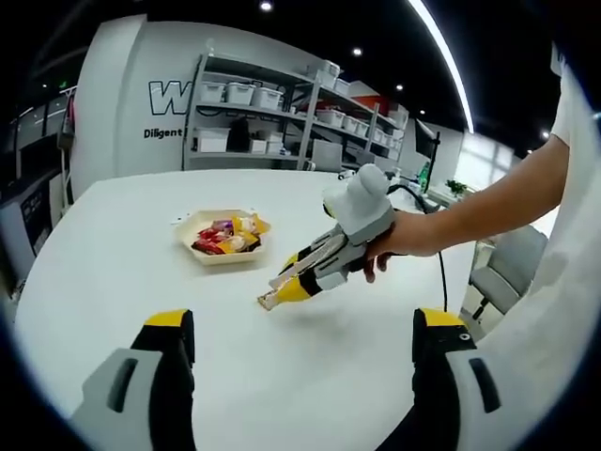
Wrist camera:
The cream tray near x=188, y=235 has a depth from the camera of 38.5 cm.
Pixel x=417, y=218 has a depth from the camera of 22.3 cm.
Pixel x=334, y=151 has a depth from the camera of 281.2 cm.
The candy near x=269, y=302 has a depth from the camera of 26.7 cm.
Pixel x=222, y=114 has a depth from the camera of 220.7 cm.
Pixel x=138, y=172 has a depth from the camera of 177.9 cm.
